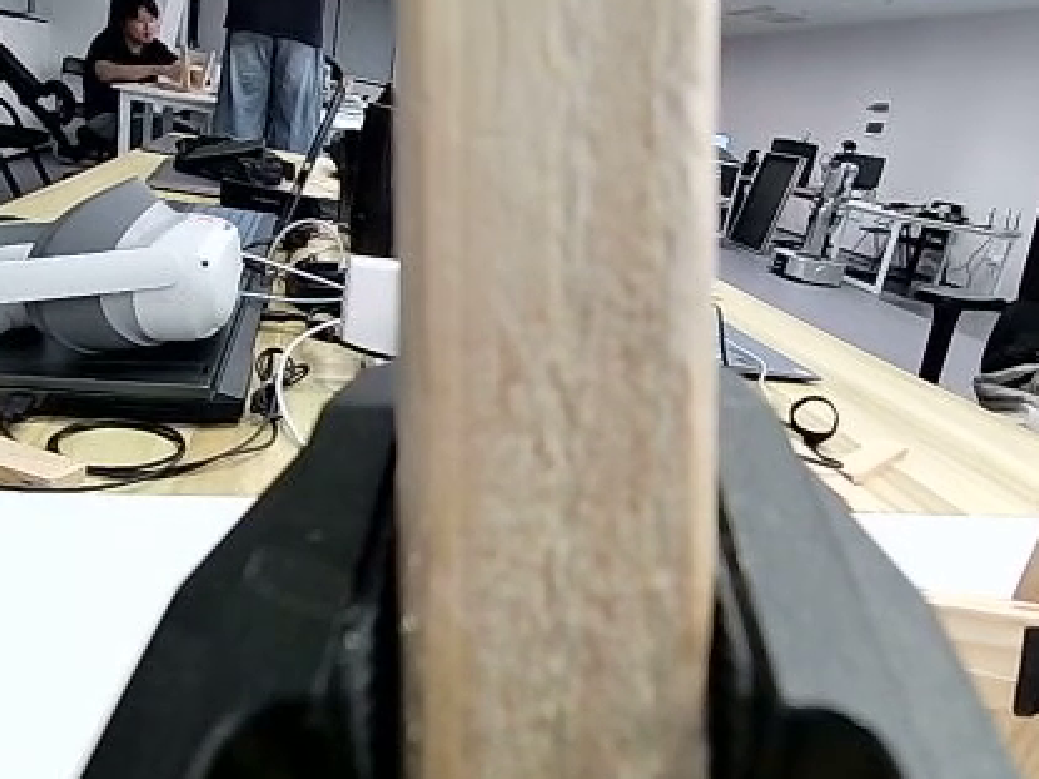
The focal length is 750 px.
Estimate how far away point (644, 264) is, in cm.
5.8
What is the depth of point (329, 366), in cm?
65.4
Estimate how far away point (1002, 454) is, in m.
0.769
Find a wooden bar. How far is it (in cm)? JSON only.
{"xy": [559, 16], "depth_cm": 5.7}
